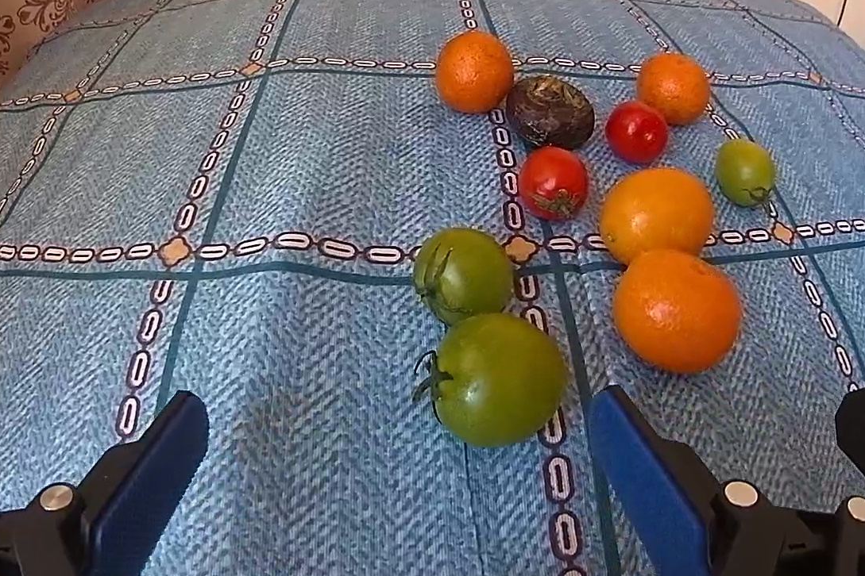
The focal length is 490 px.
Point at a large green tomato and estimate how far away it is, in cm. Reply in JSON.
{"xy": [497, 378], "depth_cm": 11.0}
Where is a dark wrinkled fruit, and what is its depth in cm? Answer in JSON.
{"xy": [546, 109], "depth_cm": 19.2}
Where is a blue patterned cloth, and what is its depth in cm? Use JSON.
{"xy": [202, 192], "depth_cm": 18.7}
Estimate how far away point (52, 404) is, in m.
0.128
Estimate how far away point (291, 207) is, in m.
0.178
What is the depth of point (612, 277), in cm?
15.8
